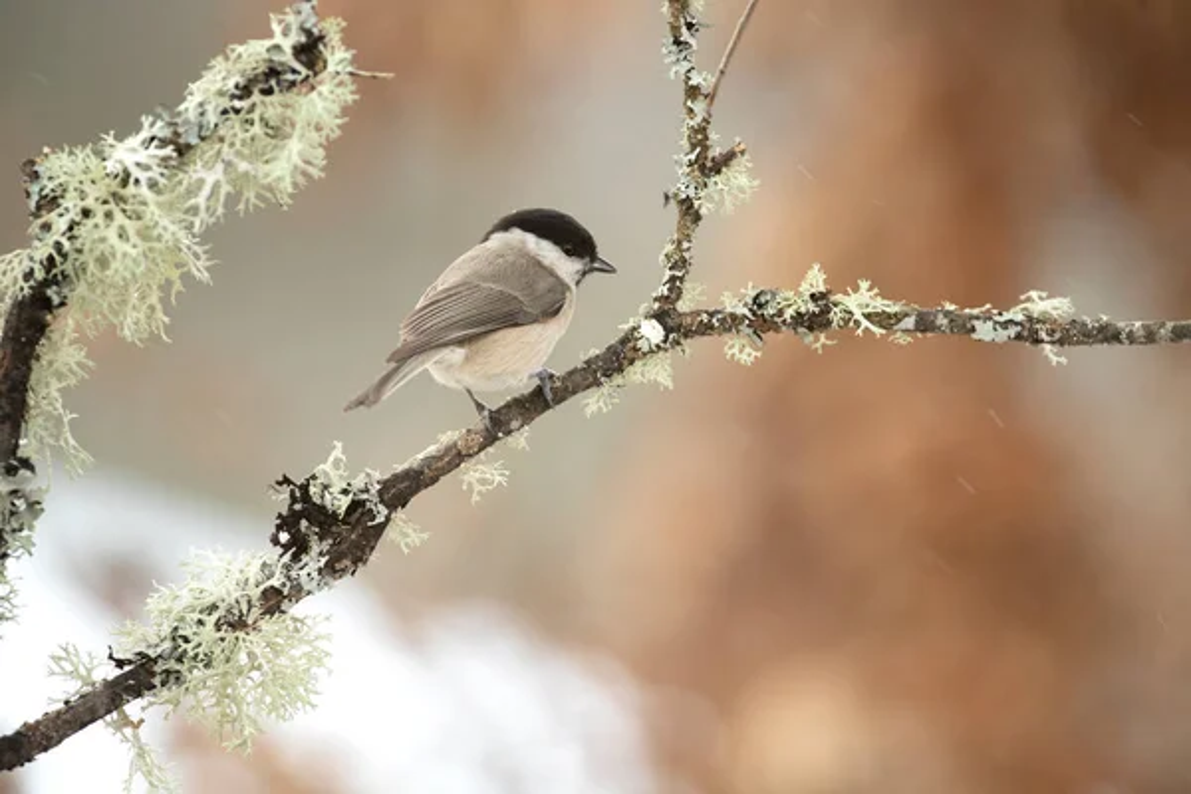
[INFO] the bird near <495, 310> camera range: 622 millimeters
